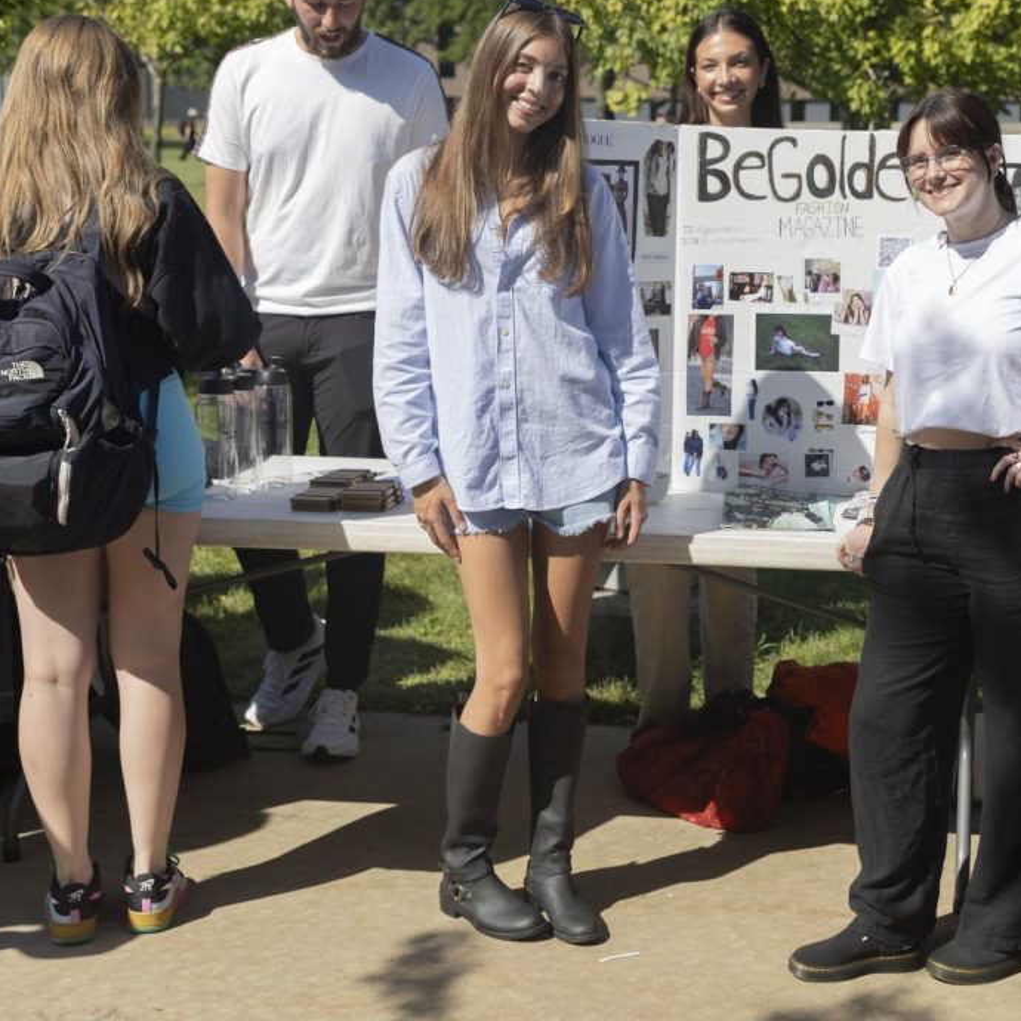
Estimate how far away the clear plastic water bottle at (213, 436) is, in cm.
460.9
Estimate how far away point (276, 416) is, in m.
4.863
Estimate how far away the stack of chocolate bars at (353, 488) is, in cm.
436.3
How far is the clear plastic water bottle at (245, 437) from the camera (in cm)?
464.1
